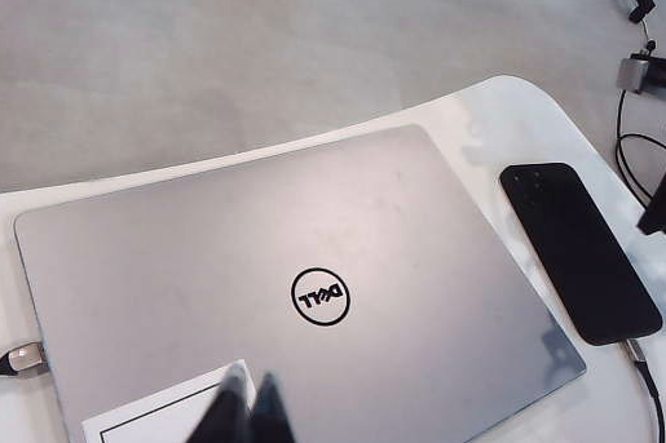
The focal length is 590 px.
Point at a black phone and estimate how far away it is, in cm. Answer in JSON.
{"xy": [580, 252], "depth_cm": 48.4}
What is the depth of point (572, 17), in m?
2.080
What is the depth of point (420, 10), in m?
1.845
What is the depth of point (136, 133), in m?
1.267
